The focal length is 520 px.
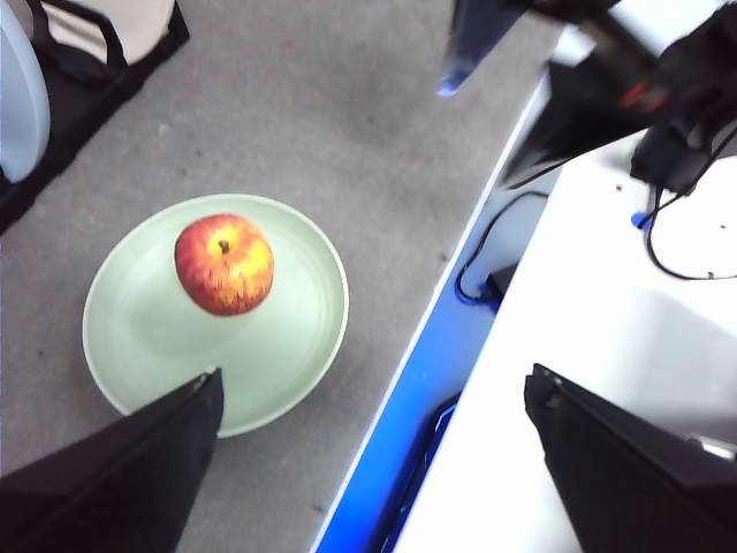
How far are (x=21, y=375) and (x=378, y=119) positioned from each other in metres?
0.372

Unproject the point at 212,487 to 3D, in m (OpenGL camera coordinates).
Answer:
(-0.116, -0.149, -0.372)

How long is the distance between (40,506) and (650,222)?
1.567 ft

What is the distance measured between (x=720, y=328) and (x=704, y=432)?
0.279 feet

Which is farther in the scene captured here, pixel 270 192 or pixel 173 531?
pixel 270 192

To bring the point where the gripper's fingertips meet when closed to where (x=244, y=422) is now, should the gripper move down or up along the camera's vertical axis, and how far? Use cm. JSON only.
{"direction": "down", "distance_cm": 7.6}

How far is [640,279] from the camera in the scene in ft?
1.416

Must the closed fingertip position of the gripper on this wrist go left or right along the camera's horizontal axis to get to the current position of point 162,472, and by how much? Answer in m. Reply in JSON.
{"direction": "left", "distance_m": 0.041}

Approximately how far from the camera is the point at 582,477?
10.6 cm

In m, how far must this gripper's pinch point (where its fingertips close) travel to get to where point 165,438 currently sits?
0.052

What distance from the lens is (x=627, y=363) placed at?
1.328 feet

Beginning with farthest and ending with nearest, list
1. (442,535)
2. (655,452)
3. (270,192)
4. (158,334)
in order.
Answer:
(270,192), (158,334), (442,535), (655,452)

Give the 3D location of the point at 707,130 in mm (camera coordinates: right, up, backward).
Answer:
(233, 104, -371)

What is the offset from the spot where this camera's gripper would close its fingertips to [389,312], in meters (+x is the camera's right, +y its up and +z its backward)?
(0.010, -0.002, -0.293)

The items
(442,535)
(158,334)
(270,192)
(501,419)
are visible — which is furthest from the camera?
(270,192)

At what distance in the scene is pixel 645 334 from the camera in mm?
414

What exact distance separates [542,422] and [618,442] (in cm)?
3.0

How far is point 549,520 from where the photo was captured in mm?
361

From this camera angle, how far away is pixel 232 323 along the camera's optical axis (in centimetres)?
41.7

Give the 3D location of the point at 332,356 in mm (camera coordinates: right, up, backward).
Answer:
(-34, -60, -391)

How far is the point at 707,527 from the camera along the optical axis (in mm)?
73

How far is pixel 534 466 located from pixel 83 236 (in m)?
0.410

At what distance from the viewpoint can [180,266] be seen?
330mm

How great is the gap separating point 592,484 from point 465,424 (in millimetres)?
291

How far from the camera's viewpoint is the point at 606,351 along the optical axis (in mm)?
408

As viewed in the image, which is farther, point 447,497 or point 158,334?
point 158,334
